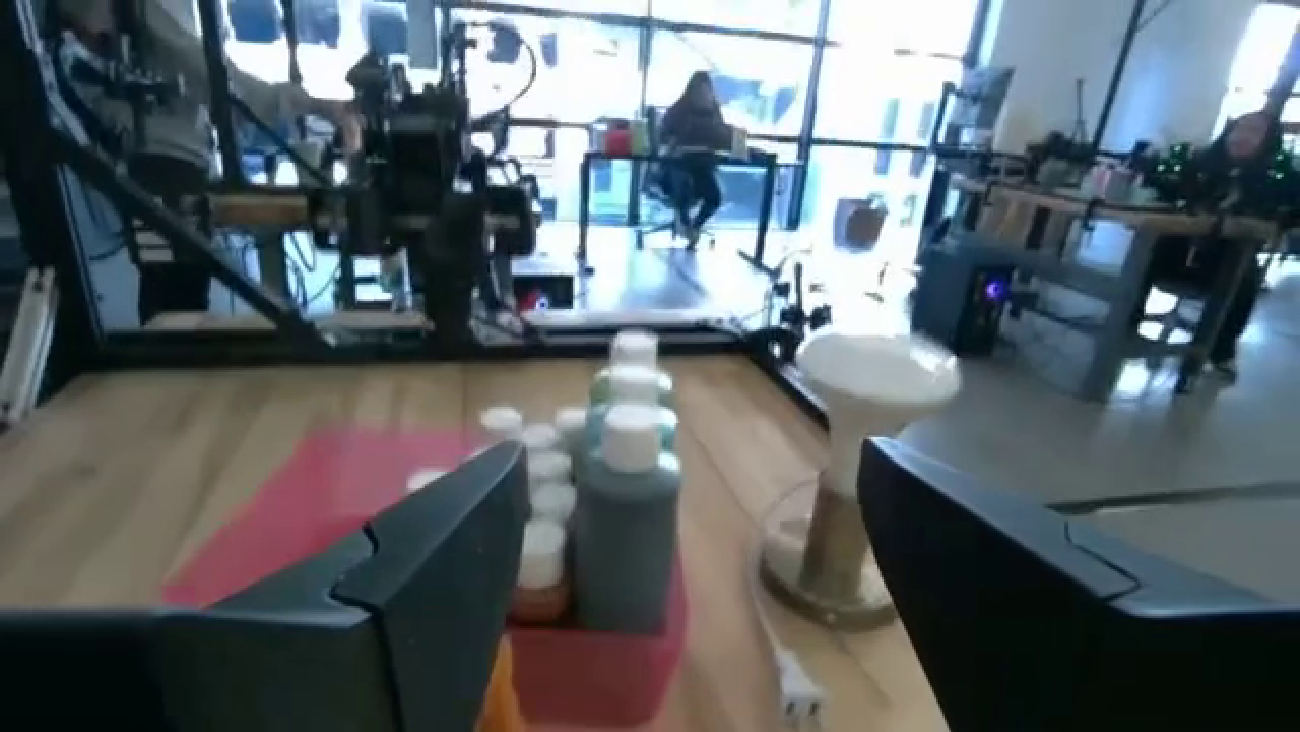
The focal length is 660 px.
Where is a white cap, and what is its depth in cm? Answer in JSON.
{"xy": [630, 438], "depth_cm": 29.0}
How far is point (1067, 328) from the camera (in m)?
3.30
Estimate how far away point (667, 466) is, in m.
0.31
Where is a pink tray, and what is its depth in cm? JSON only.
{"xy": [594, 678], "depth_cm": 31.5}
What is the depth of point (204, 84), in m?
1.70
